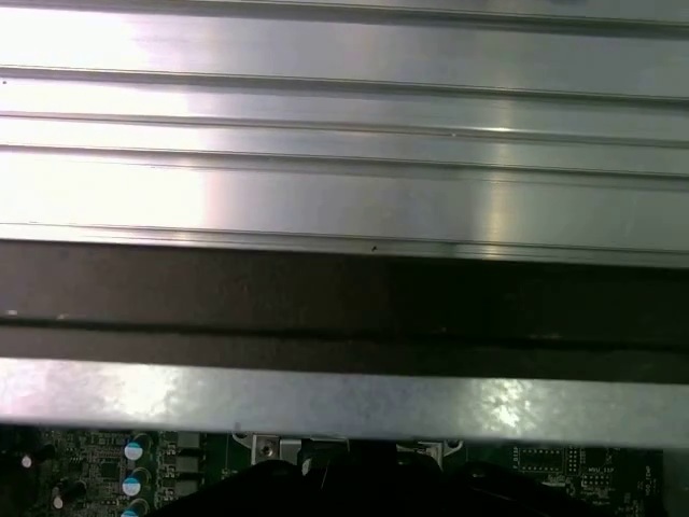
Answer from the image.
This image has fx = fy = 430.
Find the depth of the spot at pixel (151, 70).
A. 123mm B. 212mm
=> B
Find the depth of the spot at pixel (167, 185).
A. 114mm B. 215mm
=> B
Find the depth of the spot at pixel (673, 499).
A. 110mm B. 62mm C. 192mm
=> C
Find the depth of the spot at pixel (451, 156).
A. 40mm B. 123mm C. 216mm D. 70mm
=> C
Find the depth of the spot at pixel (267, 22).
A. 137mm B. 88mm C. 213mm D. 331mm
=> C
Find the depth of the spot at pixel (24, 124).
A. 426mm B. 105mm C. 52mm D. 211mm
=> D
